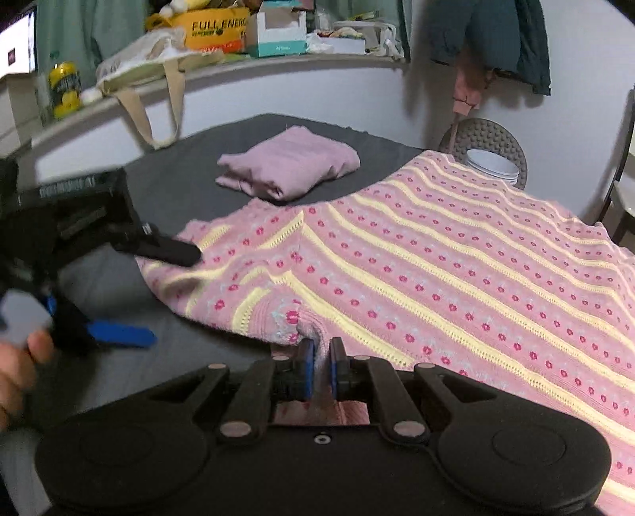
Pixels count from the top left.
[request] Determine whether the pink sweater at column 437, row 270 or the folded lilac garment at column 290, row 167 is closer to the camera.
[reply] pink sweater
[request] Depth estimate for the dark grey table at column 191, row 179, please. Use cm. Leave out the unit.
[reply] 40
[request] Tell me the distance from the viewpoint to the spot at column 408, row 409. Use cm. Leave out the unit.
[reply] 6
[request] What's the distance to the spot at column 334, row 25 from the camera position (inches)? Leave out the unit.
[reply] 34
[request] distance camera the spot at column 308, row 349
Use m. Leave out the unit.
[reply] 0.12
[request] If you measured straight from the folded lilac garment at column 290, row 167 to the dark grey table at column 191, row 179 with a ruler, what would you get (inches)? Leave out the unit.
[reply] 7
